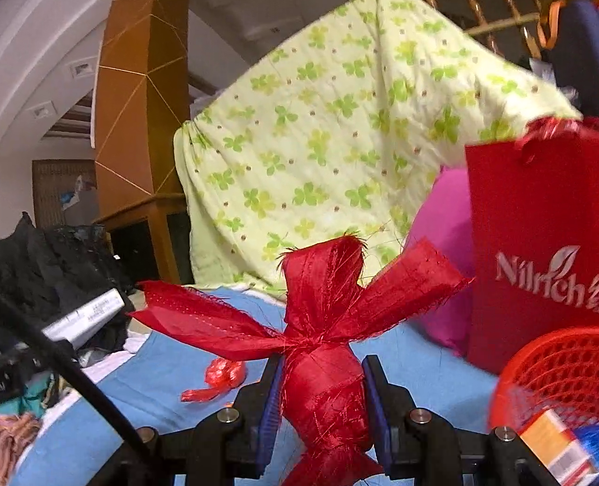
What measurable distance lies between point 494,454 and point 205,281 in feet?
4.130

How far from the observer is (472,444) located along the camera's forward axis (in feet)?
0.182

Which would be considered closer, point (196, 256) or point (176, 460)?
point (176, 460)

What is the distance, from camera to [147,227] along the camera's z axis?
107.3cm

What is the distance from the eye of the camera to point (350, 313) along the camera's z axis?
11.4 cm

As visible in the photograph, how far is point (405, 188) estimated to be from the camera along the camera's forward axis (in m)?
0.872

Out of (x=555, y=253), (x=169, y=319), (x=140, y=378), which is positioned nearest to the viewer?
(x=169, y=319)

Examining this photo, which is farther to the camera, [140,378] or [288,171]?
[288,171]

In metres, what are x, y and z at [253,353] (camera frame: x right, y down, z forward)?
(-0.021, 0.048, 0.119)

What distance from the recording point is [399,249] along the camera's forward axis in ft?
3.057

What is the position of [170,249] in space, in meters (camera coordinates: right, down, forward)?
(-0.537, 0.013, 1.117)

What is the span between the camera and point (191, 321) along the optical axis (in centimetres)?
13.6

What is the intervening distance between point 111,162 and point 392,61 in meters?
1.220

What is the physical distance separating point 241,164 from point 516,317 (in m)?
1.081

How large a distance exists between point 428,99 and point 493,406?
31.54 inches

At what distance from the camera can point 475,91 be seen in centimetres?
55.1

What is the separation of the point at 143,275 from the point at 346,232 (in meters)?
0.865

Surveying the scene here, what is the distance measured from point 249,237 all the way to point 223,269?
246 millimetres

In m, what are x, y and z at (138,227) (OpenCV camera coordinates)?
(-0.682, -0.085, 1.083)

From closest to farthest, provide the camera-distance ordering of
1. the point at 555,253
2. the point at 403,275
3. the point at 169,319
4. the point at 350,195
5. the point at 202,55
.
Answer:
the point at 403,275, the point at 169,319, the point at 555,253, the point at 350,195, the point at 202,55

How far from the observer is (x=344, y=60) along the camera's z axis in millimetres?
1025

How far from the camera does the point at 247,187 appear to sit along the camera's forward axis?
1.122 meters

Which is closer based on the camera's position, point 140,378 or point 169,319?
point 169,319
